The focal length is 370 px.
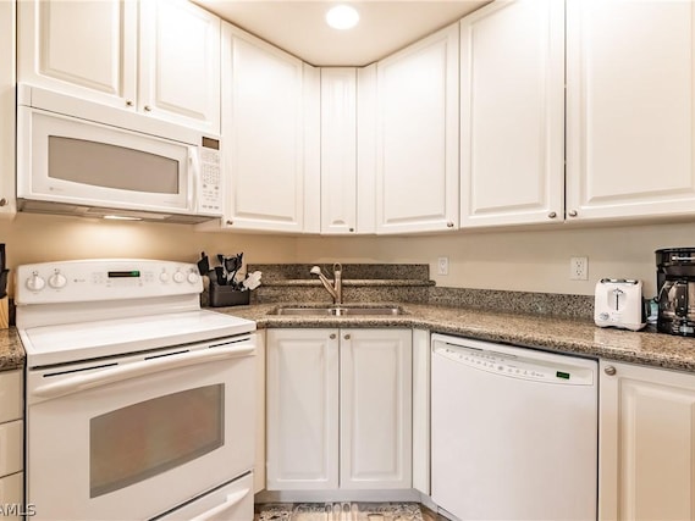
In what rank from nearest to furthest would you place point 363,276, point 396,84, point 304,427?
point 304,427, point 396,84, point 363,276

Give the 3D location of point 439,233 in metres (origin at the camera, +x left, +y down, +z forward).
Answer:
(-0.53, -0.16, 2.14)

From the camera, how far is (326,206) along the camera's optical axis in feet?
7.19

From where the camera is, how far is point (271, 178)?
200cm

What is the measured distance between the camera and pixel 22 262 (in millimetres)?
1503

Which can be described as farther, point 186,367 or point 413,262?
point 413,262

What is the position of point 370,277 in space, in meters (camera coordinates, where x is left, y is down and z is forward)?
(-0.16, 0.12, 2.52)

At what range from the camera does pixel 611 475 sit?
118cm

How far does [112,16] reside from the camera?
4.79ft

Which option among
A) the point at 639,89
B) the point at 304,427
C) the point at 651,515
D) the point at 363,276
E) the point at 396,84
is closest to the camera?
the point at 651,515

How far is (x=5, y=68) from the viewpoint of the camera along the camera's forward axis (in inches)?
47.9

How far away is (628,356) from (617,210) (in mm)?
559

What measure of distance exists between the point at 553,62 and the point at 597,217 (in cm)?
66

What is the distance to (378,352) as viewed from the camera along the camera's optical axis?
5.60 ft

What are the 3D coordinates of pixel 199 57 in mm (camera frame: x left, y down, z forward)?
(700, -957, 1719)

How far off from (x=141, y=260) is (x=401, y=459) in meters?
1.53

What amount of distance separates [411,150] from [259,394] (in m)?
1.46

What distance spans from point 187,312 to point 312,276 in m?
0.92

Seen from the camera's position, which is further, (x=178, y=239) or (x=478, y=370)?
(x=178, y=239)

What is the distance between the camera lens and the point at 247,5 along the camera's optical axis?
171cm

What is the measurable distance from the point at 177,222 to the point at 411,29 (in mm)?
1573

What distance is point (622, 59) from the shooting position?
1.36m

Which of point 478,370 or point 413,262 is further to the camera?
point 413,262
